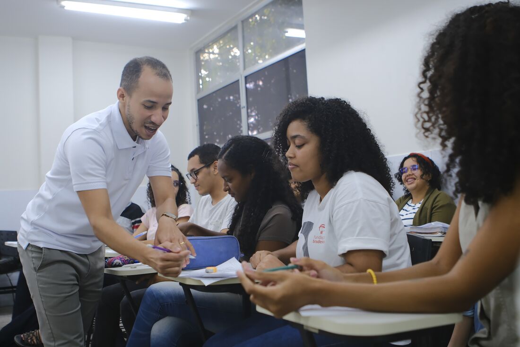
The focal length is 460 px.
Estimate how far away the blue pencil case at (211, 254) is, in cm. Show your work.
Edges: (189, 258), (240, 256)
Real size ≈ 19.1 cm
Size in the image = √((240 - 189)² + (258 - 256)²) = 51 px
Distance from the camera = focal length · real size / size in the image = 460 · 19.1 / 51 = 172.3 cm
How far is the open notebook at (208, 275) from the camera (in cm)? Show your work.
Edges: (179, 277), (238, 261)
Real size ≈ 20.4 cm
Size in the image = √((238 - 179)² + (277 - 261)²) = 61 px
Distance from the camera = focal length · real size / size in the image = 460 · 20.4 / 61 = 153.8 cm
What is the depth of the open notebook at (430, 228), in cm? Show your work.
Edges: (405, 227), (449, 226)
Real size ≈ 26.3 cm
Size in the image = √((449 - 405)² + (227 - 226)²) = 44 px
Distance from the camera = focal length · real size / size in the image = 460 · 26.3 / 44 = 275.0 cm
